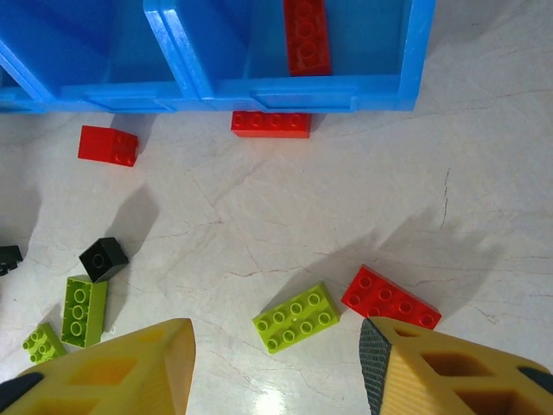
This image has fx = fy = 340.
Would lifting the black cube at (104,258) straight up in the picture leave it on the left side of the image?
yes
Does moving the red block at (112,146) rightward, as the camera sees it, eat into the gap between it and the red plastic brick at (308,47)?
yes
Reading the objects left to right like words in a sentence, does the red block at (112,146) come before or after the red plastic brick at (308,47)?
before
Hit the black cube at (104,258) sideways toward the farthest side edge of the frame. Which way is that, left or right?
right
